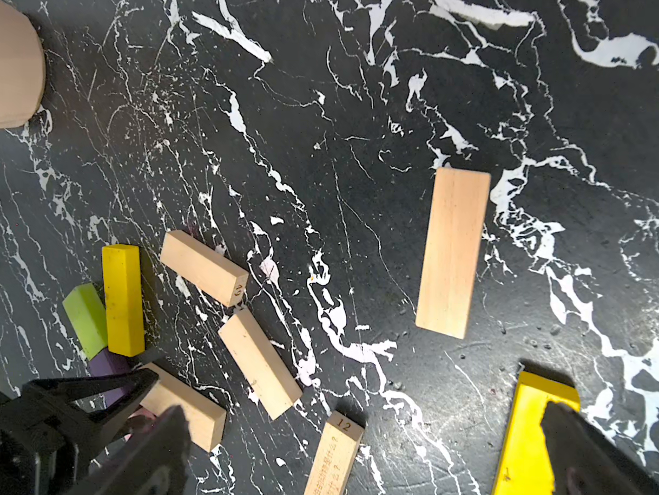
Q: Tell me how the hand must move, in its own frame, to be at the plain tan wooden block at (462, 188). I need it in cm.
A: Approximately 5.0 cm to the right, 1.1 cm up and 12.5 cm forward.
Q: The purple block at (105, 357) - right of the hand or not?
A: No.
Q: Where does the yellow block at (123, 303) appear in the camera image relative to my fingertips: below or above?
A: In the camera image, the yellow block at (123, 303) is above the fingertips.
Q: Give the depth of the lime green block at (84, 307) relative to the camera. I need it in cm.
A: The depth is 33.8 cm.
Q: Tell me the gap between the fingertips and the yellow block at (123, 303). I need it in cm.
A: Approximately 31.1 cm.
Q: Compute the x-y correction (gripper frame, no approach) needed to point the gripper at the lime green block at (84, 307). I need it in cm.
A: The in-plane displacement from the gripper axis to the lime green block at (84, 307) amounts to 26.8 cm to the left and 13.4 cm down.
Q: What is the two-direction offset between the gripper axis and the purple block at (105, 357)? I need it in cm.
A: To center the purple block at (105, 357) on the tool axis, the gripper moves 24.3 cm to the left and 16.8 cm down.
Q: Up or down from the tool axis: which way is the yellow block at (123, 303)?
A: To aim directly at the yellow block at (123, 303), the end effector must shift, in its own frame, down.
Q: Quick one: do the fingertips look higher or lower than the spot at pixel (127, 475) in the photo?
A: In the photo, the fingertips appear higher than the spot at pixel (127, 475).
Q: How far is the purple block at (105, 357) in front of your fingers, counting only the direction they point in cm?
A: Estimated 17.9 cm.
